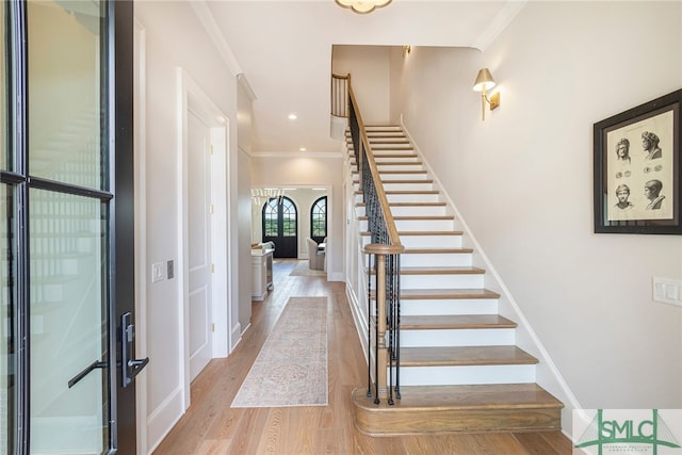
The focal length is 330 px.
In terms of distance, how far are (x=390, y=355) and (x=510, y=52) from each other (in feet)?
8.32

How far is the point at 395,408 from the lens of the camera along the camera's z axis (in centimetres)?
207

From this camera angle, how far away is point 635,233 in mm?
1599

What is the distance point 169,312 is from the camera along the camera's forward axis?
209 centimetres

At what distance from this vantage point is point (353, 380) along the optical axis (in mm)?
2736

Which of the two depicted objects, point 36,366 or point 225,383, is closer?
point 36,366

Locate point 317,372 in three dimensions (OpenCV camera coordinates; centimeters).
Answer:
(-21, 128, 289)

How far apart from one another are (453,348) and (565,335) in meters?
0.76

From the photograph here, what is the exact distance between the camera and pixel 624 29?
1.65m

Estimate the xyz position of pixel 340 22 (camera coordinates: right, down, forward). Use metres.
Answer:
(0.00, -1.65, 2.64)

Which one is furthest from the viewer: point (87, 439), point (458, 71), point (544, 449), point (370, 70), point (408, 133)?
point (370, 70)

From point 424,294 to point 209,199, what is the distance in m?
2.16

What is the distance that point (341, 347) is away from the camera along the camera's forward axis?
3.47 m

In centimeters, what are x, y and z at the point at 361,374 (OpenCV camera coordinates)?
(18, 128, 285)

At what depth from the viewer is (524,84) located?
2467 millimetres

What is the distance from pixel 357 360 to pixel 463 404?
121cm

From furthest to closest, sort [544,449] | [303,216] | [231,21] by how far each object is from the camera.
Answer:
[303,216] → [231,21] → [544,449]

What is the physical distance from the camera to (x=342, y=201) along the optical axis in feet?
24.1

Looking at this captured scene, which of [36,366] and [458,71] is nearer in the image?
[36,366]

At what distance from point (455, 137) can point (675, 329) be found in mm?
2780

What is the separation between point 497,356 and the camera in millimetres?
2412

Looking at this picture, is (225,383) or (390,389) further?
(225,383)

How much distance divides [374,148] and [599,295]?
166 inches
